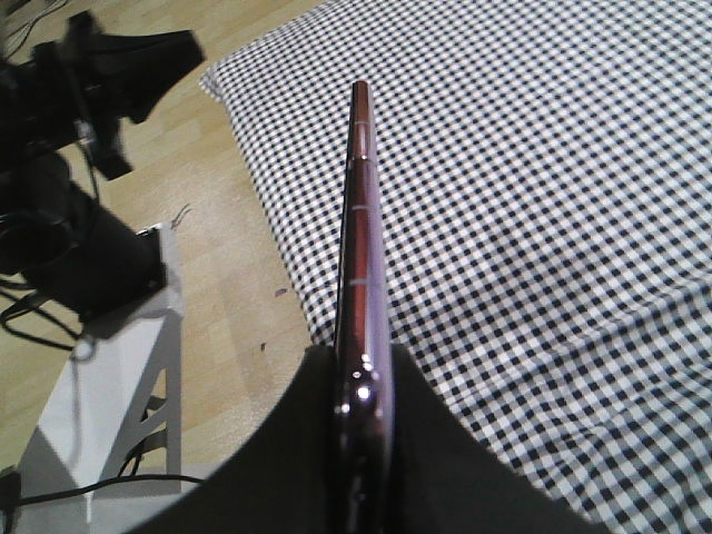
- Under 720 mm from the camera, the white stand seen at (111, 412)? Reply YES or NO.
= YES
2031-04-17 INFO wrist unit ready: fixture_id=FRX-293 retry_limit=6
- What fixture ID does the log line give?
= FRX-293
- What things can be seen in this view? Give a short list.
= Checkered cloth, wood-look floor, white stand, black equipment, cables, dark shiny gripper
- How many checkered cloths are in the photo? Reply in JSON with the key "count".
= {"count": 1}
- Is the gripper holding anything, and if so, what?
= No, nothing that can be seen
